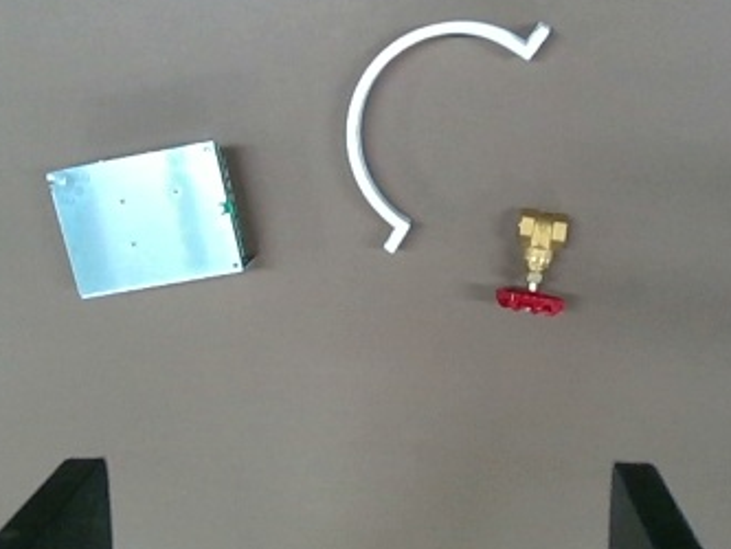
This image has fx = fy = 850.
Q1. Please tell me the depth of the spot at pixel (282, 12) as seen from the camera.
A1. roughly 0.613 m

Q2. Please verify whether the lens is less than 0.4 m from the spot at pixel (527, 34). Reply YES or NO.
A2. NO

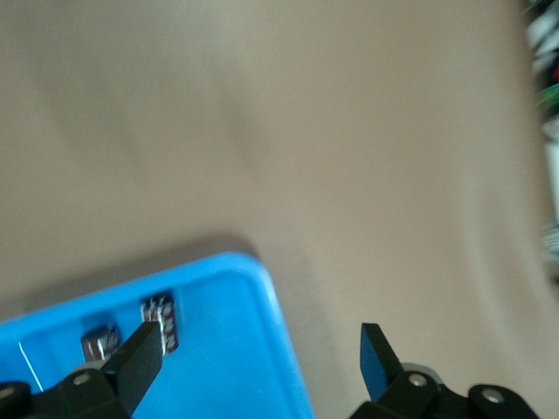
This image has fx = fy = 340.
Q3. Please tell me the depth of the spot at pixel (220, 165) as seen from the camera.
A3. roughly 0.300 m

Q4. Please verify whether the lens is less than 0.13 m from the spot at pixel (100, 123). Reply YES or NO.
A4. NO

